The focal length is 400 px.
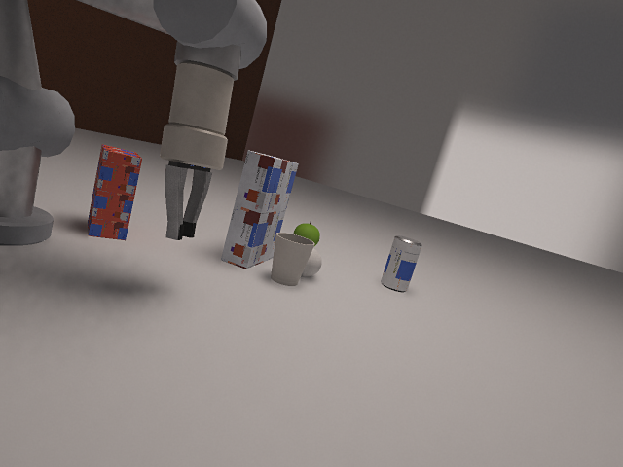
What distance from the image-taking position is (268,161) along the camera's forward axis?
2.420ft

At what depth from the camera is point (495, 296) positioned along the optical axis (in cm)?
119.8

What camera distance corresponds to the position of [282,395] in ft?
1.31

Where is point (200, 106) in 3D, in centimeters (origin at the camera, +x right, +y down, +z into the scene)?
(-13.9, -15.9, 49.6)

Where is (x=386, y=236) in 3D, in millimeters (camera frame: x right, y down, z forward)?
(352, 16, 1852)

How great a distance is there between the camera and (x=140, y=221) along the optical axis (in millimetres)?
902

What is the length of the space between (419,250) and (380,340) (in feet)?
1.18

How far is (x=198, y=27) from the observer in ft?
1.52

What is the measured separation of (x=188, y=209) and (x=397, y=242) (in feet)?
1.70

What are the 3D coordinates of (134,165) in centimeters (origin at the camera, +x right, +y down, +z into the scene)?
(-31.5, -12.1, 70.8)

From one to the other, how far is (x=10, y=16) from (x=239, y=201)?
42.4cm

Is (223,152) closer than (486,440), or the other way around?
(486,440)

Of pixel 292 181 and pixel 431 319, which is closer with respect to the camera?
pixel 431 319

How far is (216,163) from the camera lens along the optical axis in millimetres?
522

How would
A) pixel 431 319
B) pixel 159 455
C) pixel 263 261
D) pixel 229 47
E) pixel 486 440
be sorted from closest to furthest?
pixel 159 455, pixel 486 440, pixel 229 47, pixel 431 319, pixel 263 261

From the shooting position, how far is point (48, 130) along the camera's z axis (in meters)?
0.58

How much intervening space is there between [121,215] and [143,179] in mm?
855

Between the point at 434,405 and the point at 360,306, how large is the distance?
28.9 centimetres

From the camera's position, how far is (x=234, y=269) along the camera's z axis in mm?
747

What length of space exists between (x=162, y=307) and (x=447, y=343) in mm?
465

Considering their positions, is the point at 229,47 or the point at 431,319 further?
the point at 431,319

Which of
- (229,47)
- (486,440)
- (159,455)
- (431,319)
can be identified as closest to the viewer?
(159,455)

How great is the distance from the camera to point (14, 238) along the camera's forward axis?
56.8 cm
